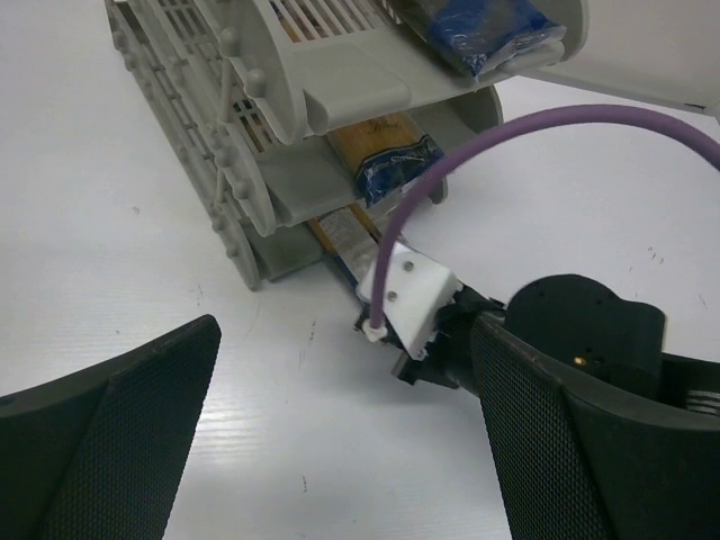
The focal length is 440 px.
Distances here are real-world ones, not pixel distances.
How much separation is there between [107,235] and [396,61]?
29.1 cm

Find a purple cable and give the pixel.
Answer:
(450, 158)

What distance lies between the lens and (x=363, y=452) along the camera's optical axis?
15.19 inches

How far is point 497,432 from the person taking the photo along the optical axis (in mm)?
118

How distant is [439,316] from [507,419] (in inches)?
7.22

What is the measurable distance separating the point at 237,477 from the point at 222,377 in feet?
0.27

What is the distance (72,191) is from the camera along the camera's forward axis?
0.40 meters

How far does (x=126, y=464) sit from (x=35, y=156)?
0.42 meters

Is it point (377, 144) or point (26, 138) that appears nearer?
point (377, 144)

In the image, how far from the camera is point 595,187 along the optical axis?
623mm

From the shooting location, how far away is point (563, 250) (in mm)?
555

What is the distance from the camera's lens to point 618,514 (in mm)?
65

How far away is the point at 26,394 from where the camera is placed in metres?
0.08

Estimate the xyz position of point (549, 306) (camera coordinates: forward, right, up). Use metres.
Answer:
(0.218, 0.094, -0.016)

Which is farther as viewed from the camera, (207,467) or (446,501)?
(446,501)

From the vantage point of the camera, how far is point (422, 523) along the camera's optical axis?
0.38 metres

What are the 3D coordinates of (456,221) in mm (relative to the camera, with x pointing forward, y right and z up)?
(518, 113, 62)
